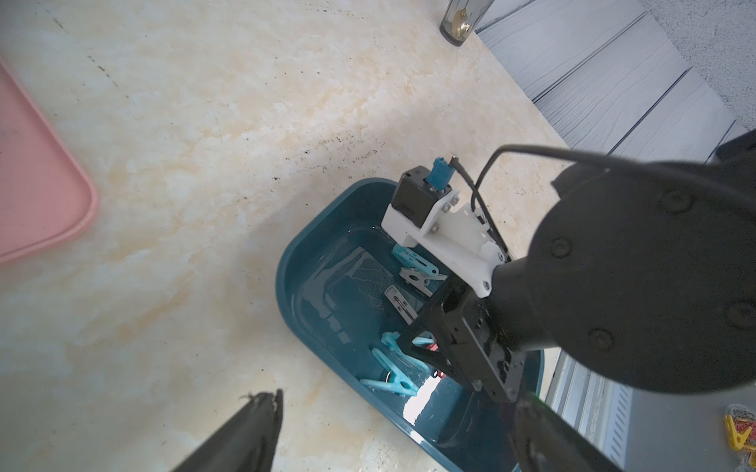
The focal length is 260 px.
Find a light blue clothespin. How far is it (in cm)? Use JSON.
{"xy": [410, 264], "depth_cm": 28.7}
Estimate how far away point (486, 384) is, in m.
0.162
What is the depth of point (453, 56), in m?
0.533
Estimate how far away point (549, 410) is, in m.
0.080
